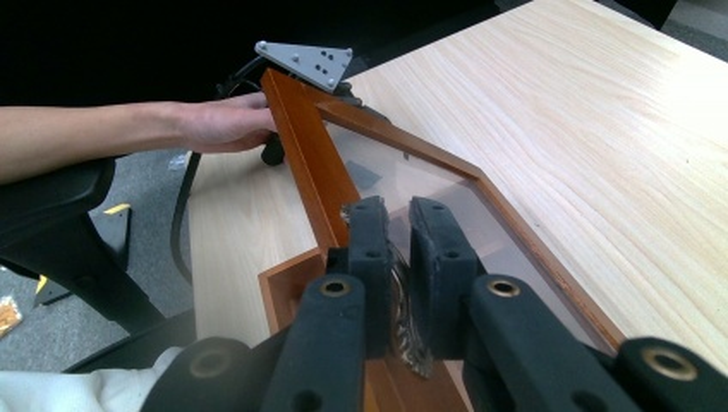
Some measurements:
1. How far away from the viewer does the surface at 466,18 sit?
Approx. 84.0 centimetres
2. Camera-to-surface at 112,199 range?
Approx. 157.0 centimetres
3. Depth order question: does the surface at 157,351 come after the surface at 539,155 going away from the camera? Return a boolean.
True
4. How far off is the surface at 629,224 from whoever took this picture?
Approx. 31.2 centimetres
